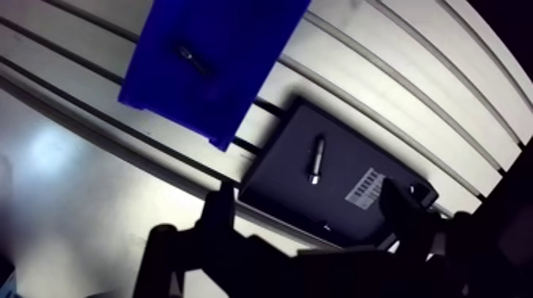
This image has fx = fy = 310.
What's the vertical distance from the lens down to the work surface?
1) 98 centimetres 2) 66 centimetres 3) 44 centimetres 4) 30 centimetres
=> 4)
